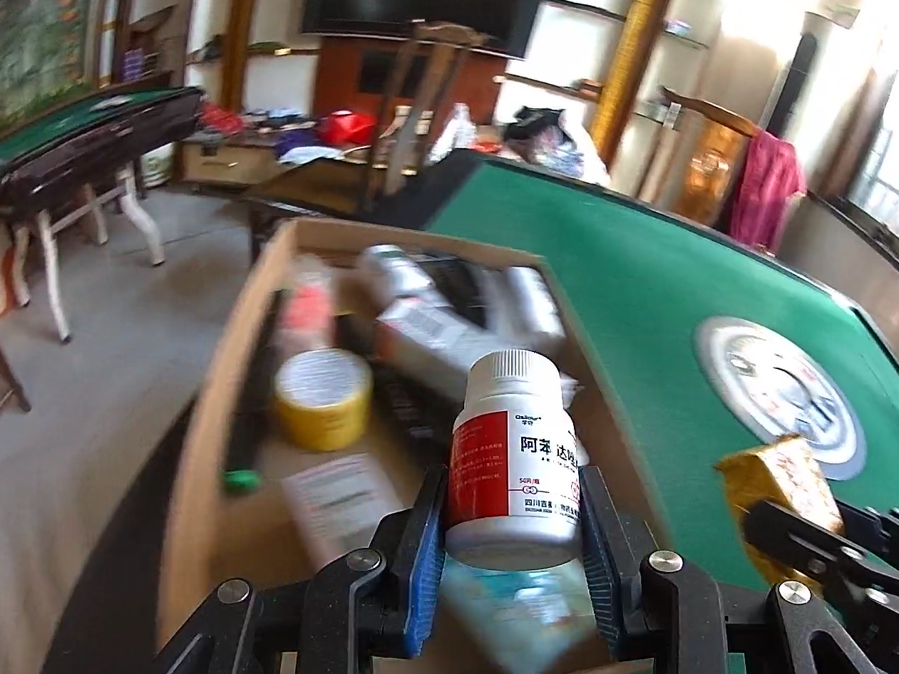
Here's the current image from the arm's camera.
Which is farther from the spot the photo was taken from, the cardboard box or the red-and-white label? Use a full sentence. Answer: Between the cardboard box and the red-and-white label, the greater distance from the camera belongs to the cardboard box.
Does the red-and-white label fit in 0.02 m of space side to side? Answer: No.
